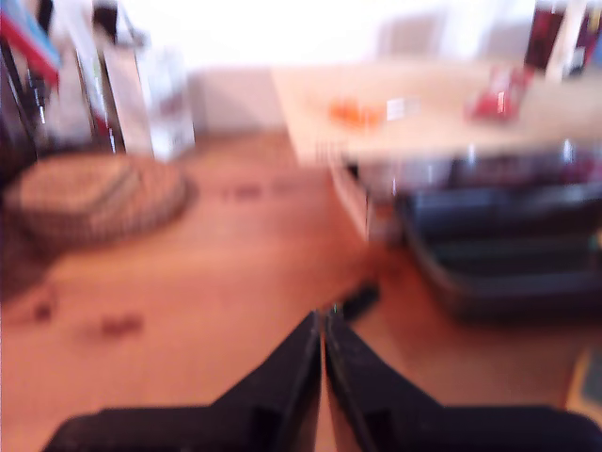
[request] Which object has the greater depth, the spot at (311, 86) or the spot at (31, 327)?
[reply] I think the spot at (311, 86).
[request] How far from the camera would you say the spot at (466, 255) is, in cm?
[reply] About 47.8 centimeters from the camera.
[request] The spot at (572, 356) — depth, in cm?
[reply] 35.7 centimeters or so.
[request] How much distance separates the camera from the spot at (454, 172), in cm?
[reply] The spot at (454, 172) sits about 48.2 centimeters away.
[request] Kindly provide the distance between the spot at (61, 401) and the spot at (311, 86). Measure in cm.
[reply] approx 46.7 centimeters
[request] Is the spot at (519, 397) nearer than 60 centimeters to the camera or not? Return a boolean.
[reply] true
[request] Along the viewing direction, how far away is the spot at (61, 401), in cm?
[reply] About 32.4 centimeters from the camera.
